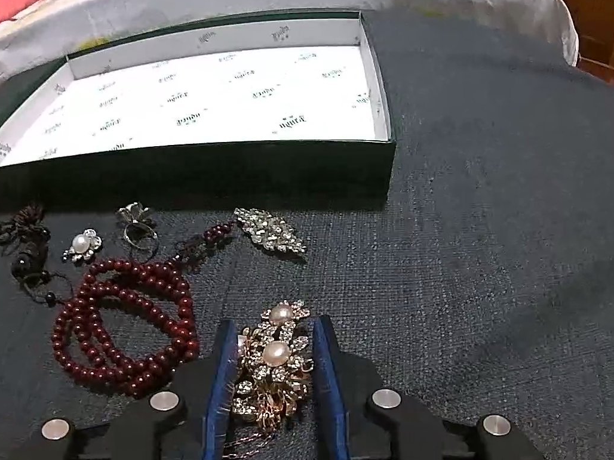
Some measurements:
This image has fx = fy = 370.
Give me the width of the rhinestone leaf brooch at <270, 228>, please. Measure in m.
Somewhere near 0.017 m.
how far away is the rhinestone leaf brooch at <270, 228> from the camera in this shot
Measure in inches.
The rhinestone leaf brooch at <270, 228> sits about 6.7 in away.
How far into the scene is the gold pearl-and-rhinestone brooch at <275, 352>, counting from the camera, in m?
0.125 m or so.
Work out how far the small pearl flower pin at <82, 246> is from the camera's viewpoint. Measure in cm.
Depth: 17.9 cm.
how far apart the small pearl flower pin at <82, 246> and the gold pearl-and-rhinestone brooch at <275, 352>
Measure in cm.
Approximately 12.3 cm.
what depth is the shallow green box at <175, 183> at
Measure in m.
Its depth is about 0.190 m.
